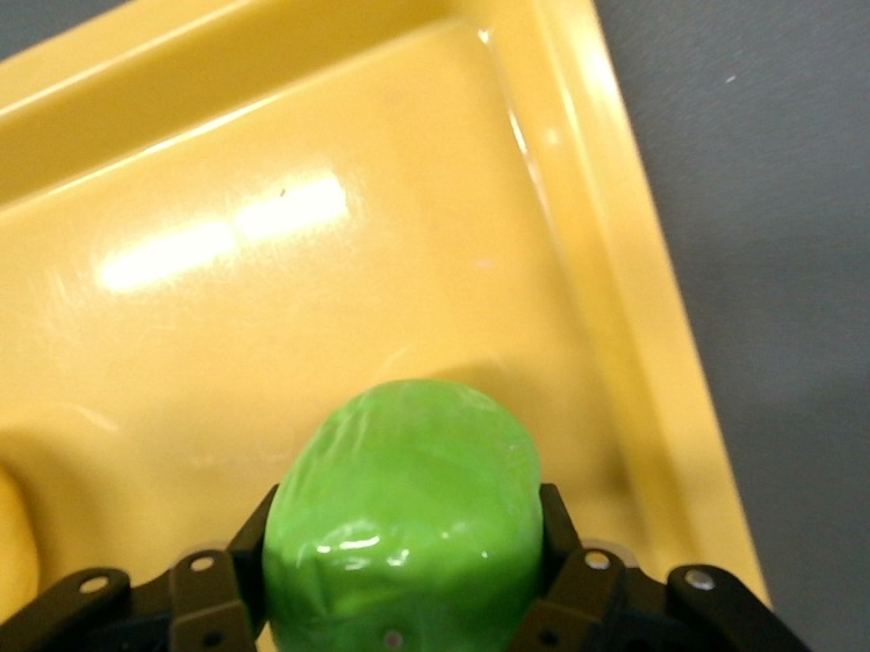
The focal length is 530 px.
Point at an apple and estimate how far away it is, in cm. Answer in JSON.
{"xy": [401, 522], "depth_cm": 10.6}
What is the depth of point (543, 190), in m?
0.16
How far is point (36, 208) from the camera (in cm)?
18.1
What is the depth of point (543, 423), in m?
0.17
